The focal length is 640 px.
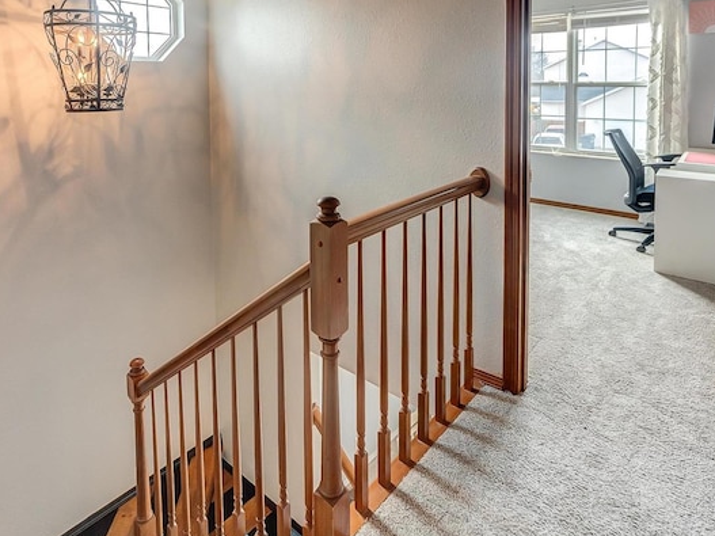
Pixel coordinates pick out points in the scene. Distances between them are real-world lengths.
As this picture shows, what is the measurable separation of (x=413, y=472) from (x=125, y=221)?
241 centimetres

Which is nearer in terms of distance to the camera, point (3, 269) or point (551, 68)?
point (3, 269)

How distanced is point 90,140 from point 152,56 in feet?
2.18

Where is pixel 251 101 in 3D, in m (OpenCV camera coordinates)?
(-0.62, -0.98, 3.73)

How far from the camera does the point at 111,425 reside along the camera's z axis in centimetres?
392

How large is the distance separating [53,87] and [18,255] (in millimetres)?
900

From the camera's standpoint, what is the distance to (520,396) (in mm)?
2680

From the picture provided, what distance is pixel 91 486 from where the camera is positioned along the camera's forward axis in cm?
390

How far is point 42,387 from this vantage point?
3.55 metres

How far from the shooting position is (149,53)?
12.4ft

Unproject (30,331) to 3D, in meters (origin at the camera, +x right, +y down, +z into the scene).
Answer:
(-1.79, 0.35, 3.44)

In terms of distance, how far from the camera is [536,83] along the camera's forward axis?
666 centimetres

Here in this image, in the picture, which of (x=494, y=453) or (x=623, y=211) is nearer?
(x=494, y=453)

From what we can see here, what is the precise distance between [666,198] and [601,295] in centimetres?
84

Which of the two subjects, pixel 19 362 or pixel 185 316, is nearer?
pixel 19 362

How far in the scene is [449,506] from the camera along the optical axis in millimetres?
2045

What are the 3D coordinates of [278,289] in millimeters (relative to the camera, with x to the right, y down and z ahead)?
(-231, 64, 1874)

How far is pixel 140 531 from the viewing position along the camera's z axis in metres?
2.70

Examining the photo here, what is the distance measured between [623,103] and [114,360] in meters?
5.02

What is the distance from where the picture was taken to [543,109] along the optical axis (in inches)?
262

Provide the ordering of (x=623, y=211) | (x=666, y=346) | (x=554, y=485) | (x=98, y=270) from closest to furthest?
(x=554, y=485) → (x=666, y=346) → (x=98, y=270) → (x=623, y=211)

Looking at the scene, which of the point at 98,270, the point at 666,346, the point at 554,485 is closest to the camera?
the point at 554,485

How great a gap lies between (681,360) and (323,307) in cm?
200
